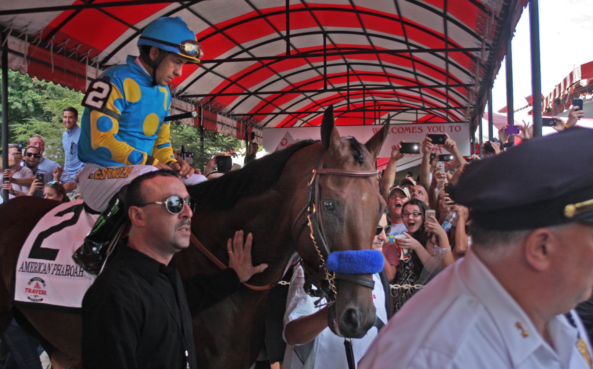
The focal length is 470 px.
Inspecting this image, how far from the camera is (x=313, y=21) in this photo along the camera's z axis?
11680 mm

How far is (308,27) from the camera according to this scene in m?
12.0

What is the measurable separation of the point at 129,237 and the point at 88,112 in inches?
44.1

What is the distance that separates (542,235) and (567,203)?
8 centimetres

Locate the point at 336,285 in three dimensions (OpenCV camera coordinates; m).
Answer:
(0.20, 0.51, 2.34)

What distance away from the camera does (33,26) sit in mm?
7588

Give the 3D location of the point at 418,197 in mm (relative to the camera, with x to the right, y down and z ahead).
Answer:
(1454, 153, 5581)

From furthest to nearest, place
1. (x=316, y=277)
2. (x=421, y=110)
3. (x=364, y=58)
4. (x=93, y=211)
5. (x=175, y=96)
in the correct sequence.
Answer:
(x=421, y=110) → (x=364, y=58) → (x=175, y=96) → (x=93, y=211) → (x=316, y=277)

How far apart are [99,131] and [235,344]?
154 centimetres

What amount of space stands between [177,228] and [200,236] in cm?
65

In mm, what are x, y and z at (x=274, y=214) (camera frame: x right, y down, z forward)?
(-130, 174, 2711)

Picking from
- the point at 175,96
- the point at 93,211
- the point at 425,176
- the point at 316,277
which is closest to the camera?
the point at 316,277

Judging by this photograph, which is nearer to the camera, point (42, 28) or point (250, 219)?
point (250, 219)

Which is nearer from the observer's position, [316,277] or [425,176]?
[316,277]

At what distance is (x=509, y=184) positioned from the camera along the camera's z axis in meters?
0.90

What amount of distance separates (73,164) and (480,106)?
11.8 m

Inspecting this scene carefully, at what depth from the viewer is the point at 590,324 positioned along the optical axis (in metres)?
3.25

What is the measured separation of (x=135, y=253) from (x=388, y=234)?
3.33 m

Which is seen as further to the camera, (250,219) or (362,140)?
(362,140)

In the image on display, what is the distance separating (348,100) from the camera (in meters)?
14.4

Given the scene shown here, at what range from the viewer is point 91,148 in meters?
3.13

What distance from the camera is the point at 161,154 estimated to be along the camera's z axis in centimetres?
366

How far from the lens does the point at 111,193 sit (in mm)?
2878
